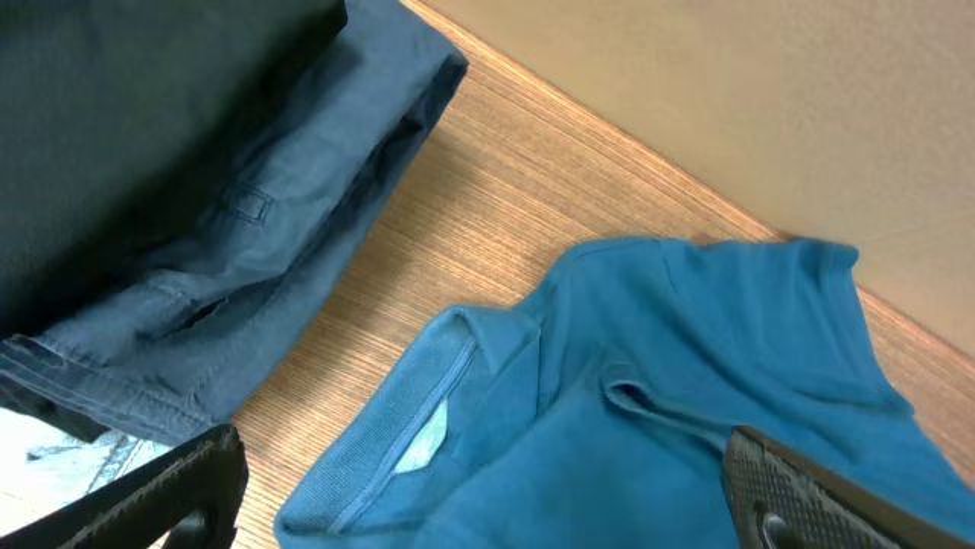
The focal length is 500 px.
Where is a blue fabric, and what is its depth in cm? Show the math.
Pixel: (154, 363)
Edge pixels: (82, 412), (455, 47)
Span in the image = sqrt((455 - 82)^2 + (412 - 47)^2) = 522 px
Real span ≈ 22.9 cm
Depth = focal length * real span / span in the image = 500 * 22.9 / 522 = 21.9 cm
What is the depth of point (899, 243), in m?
0.373
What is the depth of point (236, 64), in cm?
18.7
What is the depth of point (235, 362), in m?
0.222
